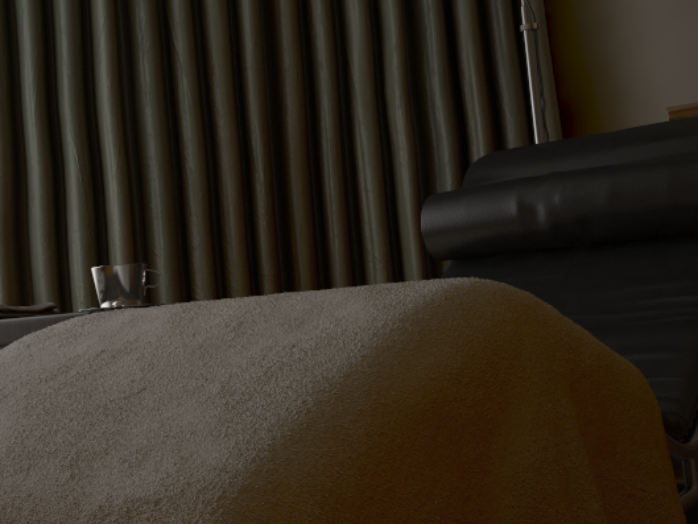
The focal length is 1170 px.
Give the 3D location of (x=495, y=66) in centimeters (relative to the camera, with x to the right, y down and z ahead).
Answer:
(39, -52, 312)

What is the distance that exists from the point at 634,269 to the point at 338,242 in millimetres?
1160

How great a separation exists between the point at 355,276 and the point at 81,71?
2.95 ft

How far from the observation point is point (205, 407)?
38.1 inches

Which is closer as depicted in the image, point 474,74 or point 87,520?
point 87,520

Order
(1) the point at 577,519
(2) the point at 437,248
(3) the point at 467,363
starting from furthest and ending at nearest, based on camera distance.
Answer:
(2) the point at 437,248 → (1) the point at 577,519 → (3) the point at 467,363

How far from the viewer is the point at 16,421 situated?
1.07 meters

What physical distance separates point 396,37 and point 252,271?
2.37 ft

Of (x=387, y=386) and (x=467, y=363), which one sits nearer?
(x=387, y=386)

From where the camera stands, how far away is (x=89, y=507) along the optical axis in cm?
88

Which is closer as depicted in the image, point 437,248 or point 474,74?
point 437,248

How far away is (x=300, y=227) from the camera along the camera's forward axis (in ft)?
9.92

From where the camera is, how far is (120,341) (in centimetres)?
122

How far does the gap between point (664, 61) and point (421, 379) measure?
2413 millimetres

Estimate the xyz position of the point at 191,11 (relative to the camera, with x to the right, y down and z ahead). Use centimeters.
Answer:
(-40, -65, 296)

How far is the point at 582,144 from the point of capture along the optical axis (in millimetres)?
2270

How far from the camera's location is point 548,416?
1153 millimetres

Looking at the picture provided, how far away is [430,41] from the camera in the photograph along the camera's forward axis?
3.09 metres

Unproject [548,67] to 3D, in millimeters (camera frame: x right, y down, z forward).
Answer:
(523, -514, 3126)

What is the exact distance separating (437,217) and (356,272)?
951mm

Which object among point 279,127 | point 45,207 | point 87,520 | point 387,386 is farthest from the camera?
point 279,127

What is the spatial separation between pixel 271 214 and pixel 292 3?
0.56m

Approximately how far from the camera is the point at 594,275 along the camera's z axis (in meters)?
2.04
